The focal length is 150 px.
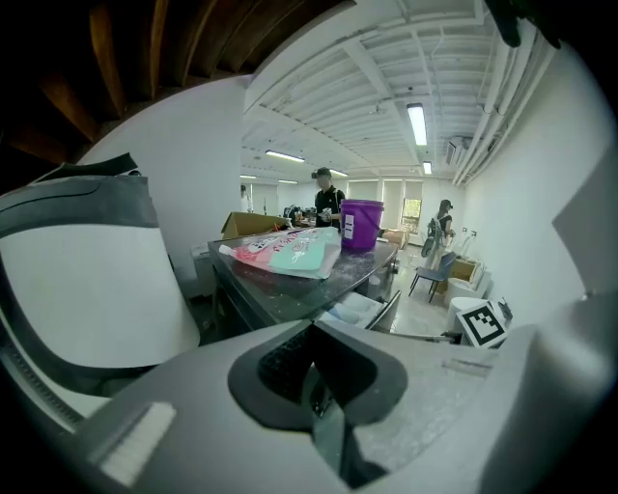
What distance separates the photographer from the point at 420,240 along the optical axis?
169.46 inches

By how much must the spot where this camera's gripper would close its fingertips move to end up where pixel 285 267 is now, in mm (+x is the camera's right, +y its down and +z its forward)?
(-53, -18, 147)

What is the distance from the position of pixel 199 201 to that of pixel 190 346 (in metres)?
1.294

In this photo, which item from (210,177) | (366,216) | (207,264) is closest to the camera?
(366,216)

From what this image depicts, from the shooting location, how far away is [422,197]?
4012mm

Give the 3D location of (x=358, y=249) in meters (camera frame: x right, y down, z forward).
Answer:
(0.163, 0.006, 0.483)

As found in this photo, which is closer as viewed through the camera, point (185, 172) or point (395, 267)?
point (395, 267)

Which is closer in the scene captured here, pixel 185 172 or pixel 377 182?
pixel 185 172

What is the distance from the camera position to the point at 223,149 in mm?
1121

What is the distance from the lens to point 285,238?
1.007 ft

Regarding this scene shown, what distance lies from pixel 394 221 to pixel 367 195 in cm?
140.7

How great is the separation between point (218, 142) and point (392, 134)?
2994 millimetres

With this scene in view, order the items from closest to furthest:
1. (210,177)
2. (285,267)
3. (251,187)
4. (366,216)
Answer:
1. (285,267)
2. (366,216)
3. (210,177)
4. (251,187)

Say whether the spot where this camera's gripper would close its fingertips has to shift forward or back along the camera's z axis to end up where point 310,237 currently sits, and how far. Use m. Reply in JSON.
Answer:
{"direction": "forward", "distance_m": 0.179}

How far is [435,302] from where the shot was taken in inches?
71.44

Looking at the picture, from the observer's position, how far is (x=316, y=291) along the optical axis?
0.232 m

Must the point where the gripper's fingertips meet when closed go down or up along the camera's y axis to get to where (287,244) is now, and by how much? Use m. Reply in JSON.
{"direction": "up", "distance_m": 0.060}

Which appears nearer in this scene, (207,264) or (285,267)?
(285,267)

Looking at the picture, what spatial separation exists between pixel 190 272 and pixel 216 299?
0.958 metres

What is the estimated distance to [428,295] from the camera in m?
2.010

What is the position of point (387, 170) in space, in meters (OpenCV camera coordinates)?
(2.615, -2.643, 4.292)

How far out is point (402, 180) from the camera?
427.3 centimetres

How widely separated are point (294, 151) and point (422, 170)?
12.326ft

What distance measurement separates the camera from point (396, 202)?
4.555 meters

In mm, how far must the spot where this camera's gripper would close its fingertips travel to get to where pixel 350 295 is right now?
198

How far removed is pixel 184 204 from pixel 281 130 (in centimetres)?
253.7

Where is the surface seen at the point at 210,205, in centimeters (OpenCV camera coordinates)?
(-92.8, -39.0, 118.0)
